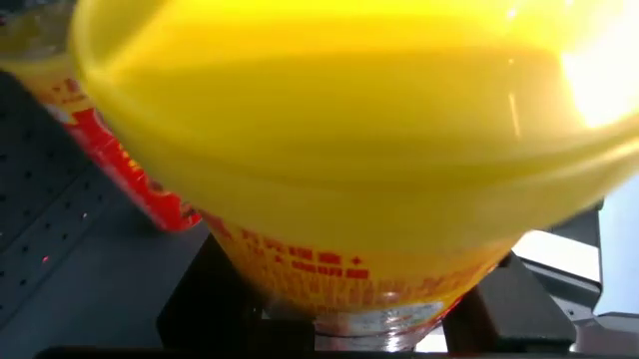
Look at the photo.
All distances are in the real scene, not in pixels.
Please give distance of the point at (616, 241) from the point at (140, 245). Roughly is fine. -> 58 cm
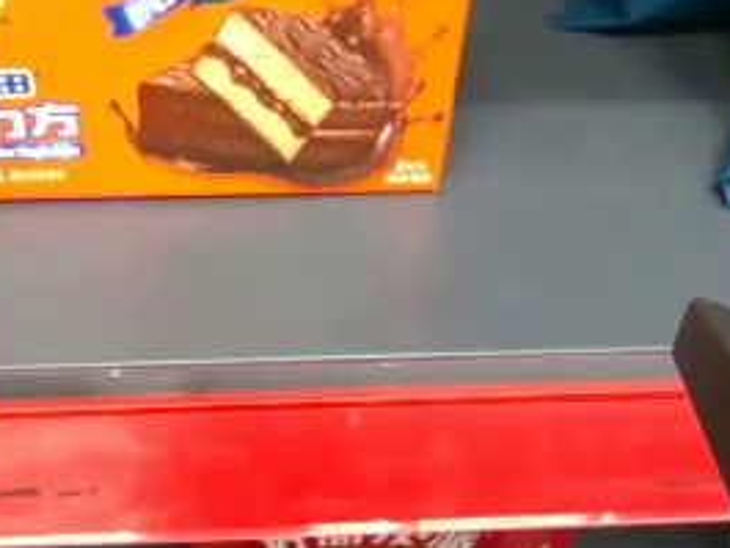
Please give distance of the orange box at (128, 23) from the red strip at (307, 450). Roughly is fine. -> 13 cm
